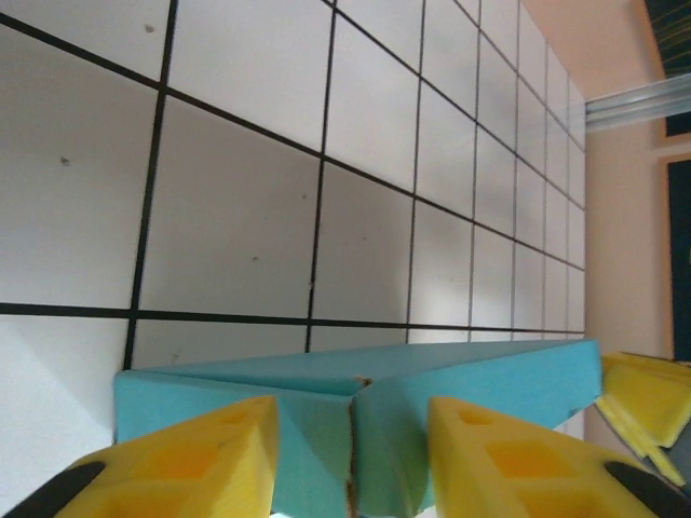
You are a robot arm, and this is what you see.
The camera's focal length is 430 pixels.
- Check whether the distance from the camera to the surface at 540,191 is below 0.79 meters.
- Yes.
- Tell me how far into the scene the surface at 606,407 sits, measured from the camera. No need to be exact.
- 0.24 meters or so.
- Which is at a greater distance from the camera, the surface at 103,182 or the surface at 228,468?
- The surface at 103,182.
- Give the depth of the surface at 125,130 relative to the camera. No need to be exact.
- Roughly 0.18 meters from the viewpoint.
- I want to know how far the surface at 574,354 is from the camera. No need to be exact.
- Looks like 0.20 meters.
- For this image, determine the depth of the surface at 303,426. No need to be exact.
- The depth is 0.10 meters.
- Judging from the image, how far is the surface at 540,191 from the surface at 103,182? No need to be exact.
- Just about 0.51 meters.
- Let me check the distance from the surface at 303,426 to the surface at 228,468. No need to be exact.
- Just about 0.04 meters.
